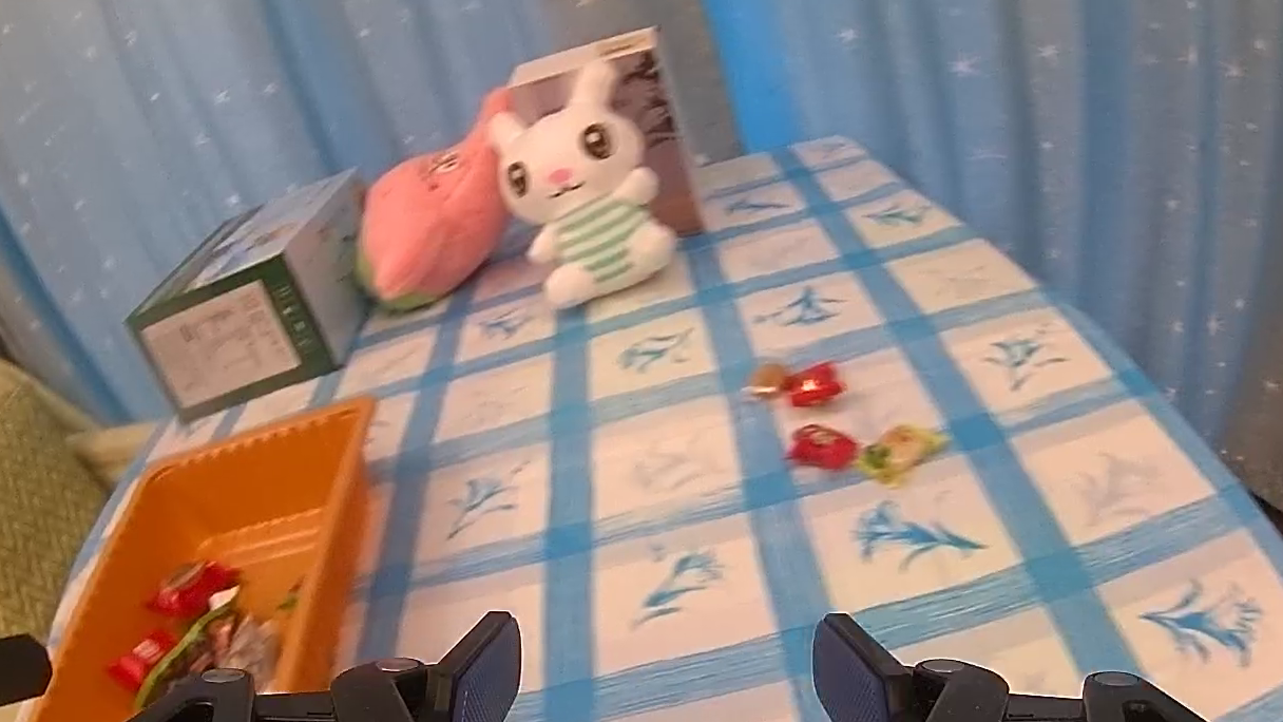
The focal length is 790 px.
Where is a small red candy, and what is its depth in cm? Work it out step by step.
Position in the image: (818, 447)
Endpoints: (793, 440), (856, 454)
Size in the image = √((856 - 793)² + (454 - 440)²) = 65 px
Real size ≈ 3.6 cm
Depth = focal length · real size / size in the image = 790 · 3.6 / 65 = 43.8 cm
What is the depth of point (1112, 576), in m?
0.324
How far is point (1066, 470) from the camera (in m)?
0.382
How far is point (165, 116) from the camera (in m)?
0.913
